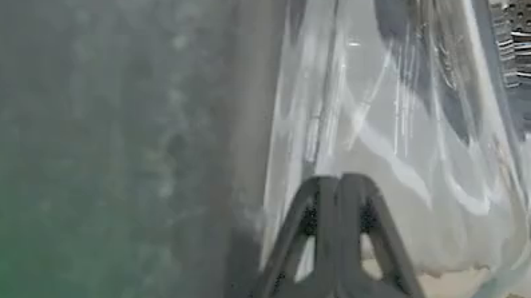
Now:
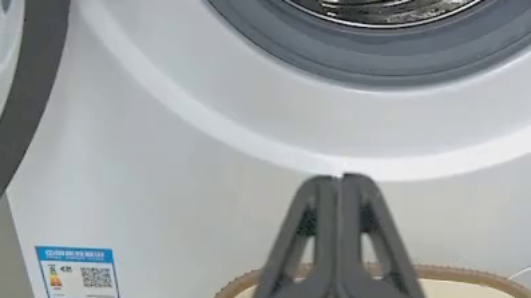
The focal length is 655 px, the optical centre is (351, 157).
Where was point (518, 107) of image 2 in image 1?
out of view
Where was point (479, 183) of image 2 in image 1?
out of view
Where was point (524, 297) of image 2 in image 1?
out of view
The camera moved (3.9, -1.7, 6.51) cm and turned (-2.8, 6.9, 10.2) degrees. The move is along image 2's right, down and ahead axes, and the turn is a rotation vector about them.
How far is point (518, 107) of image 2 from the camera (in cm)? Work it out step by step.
In image 1: out of view, so can't triangulate
Depth by eye ~ 52.7 cm
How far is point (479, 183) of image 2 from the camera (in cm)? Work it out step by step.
In image 1: out of view, so can't triangulate
Depth by eye ~ 55.0 cm
